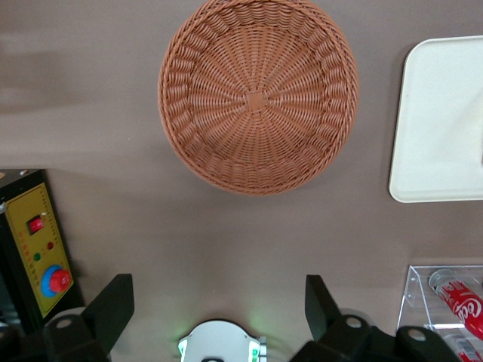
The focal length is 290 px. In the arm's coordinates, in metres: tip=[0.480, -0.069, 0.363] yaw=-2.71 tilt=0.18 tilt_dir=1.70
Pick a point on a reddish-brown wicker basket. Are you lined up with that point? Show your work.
Reddish-brown wicker basket: pixel (257, 97)
Where the gripper would land: (246, 146)
Gap right in the image ≈ 0.019 m
Gap up in the image ≈ 0.078 m
Image right, in the arm's axes = (cos(yaw), sin(yaw)) = (cos(-2.71), sin(-2.71)) = (-0.908, -0.418)
Image up, in the arm's axes = (-sin(yaw), cos(yaw)) = (0.418, -0.908)
Move = gap right × image right + gap up × image up = 0.019 × (-0.908, -0.418) + 0.078 × (0.418, -0.908) = (0.015, -0.079) m
Target = tip + move = (0.480, -0.069) + (0.015, -0.079) = (0.495, -0.148) m
Length of the move = √(0.015² + (-0.079)²) = 0.080 m
Lined up (within 0.02 m)? 0.080 ≥ 0.02, so no
